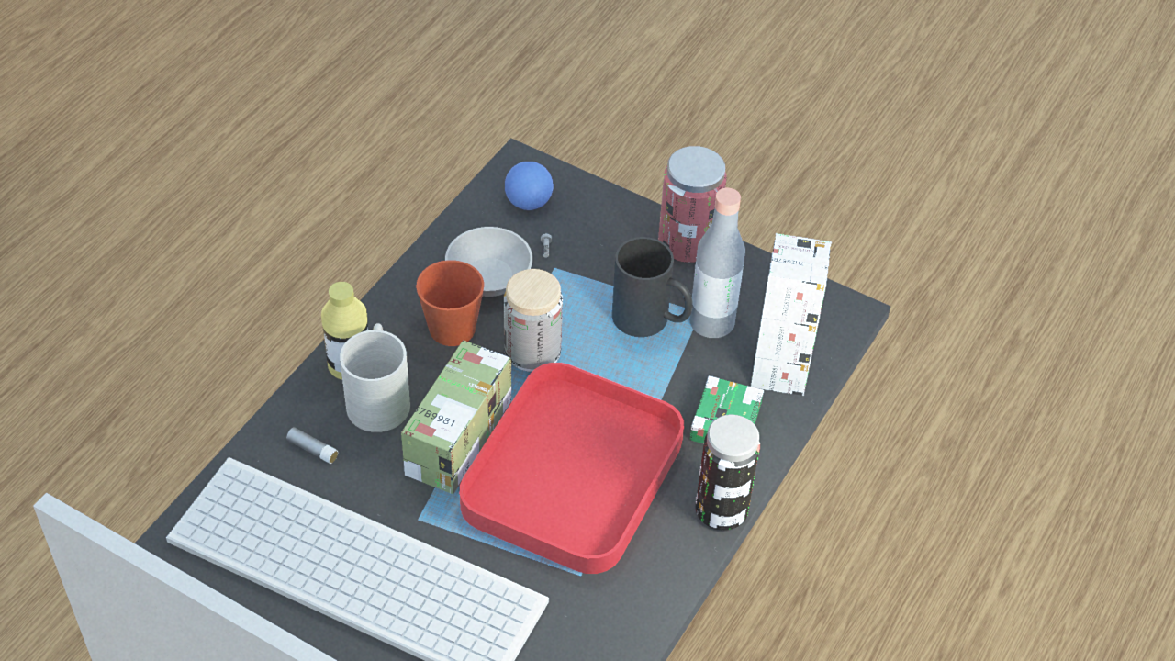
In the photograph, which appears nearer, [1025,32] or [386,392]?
[386,392]

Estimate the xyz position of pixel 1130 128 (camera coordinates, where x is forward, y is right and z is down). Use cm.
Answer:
(360.9, 113.8, -42.4)

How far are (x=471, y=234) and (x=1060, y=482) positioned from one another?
50.06 inches

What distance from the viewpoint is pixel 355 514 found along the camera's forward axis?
2034 millimetres

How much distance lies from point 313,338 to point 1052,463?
4.430ft

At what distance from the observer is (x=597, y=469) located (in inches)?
82.67

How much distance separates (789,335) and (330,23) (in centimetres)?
195.5

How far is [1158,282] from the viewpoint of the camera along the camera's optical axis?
3327 mm

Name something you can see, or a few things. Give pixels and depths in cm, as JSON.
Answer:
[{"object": "bottle", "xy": [341, 322], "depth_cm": 210.4}, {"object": "keyboard", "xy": [356, 569], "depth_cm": 198.2}]

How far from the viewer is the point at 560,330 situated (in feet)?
7.116

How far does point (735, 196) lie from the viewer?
2089 millimetres

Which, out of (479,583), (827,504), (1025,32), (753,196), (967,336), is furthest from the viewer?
(1025,32)

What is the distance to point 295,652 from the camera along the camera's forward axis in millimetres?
1716

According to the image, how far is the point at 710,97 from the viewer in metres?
3.632

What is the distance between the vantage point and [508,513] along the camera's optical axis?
6.740ft

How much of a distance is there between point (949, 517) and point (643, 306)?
3.292 feet

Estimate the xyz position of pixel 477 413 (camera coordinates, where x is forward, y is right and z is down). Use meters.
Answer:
(2.053, -0.131, 0.099)

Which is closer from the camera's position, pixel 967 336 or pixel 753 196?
pixel 967 336
